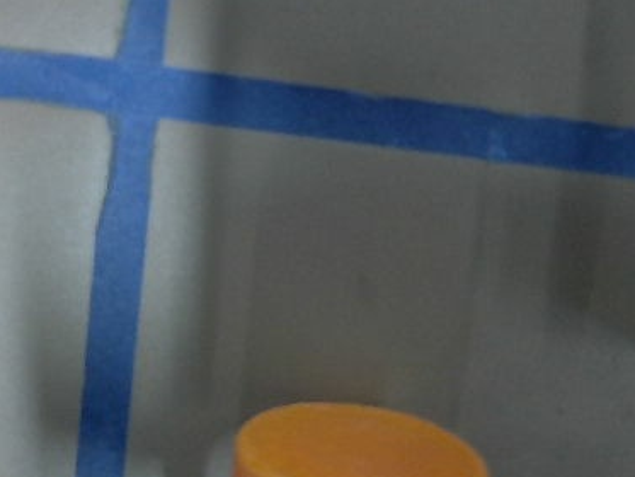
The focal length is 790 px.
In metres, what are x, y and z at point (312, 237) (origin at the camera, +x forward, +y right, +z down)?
(0.158, -0.001, 0.000)

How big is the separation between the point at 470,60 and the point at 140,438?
0.101 m

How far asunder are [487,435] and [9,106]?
117mm

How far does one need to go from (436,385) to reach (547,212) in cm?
4.2

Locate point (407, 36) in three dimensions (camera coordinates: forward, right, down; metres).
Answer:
(0.154, 0.017, -0.039)

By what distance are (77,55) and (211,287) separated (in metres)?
0.051

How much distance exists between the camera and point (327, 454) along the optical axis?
0.136m

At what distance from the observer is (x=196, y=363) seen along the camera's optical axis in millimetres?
161

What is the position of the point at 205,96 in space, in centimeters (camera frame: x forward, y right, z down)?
(15.3, -2.2, -2.7)

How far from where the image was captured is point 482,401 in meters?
0.166

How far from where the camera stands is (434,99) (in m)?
0.156

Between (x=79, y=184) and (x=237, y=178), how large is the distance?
0.031m

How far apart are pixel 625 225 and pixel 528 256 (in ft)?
0.068

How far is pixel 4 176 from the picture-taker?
152 millimetres

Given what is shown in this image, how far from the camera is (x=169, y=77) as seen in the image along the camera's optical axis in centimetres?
15.2

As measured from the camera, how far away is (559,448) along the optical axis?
0.169 m

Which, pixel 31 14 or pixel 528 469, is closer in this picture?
pixel 31 14

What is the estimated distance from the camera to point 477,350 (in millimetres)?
164

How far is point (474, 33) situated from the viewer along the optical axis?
0.154 meters
